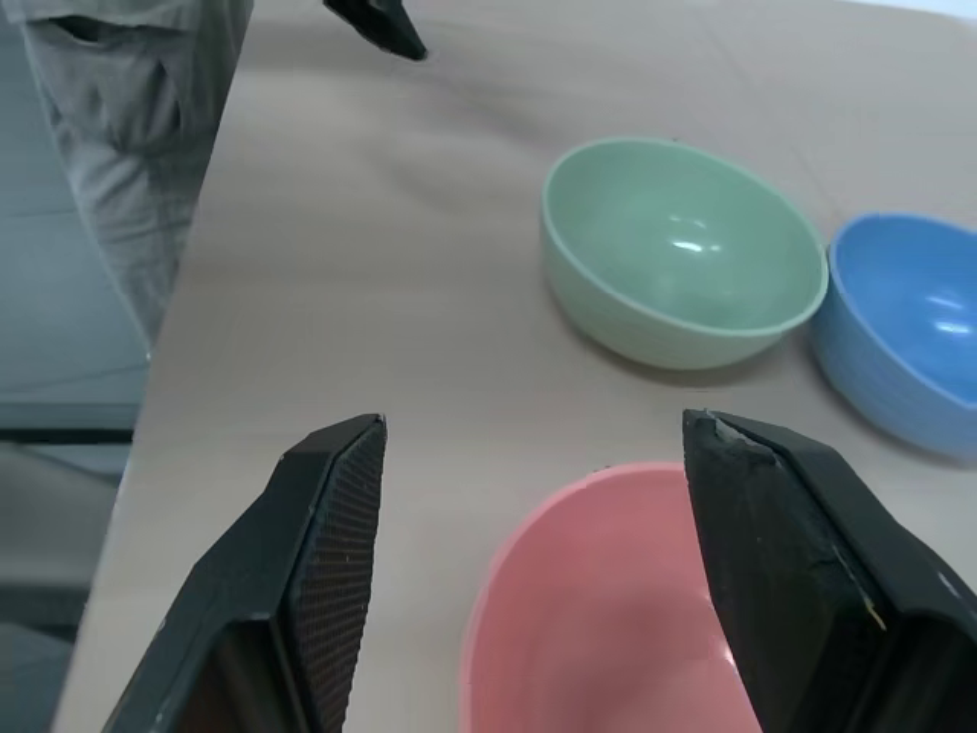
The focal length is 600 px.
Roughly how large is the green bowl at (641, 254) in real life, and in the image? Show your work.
Real size ≈ 12.8 cm
Edges: (542, 254), (825, 254)
Apparent size = 825 - 542 = 283 px
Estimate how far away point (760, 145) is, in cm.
42.7
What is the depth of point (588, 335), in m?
0.288
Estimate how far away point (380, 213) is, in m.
0.321
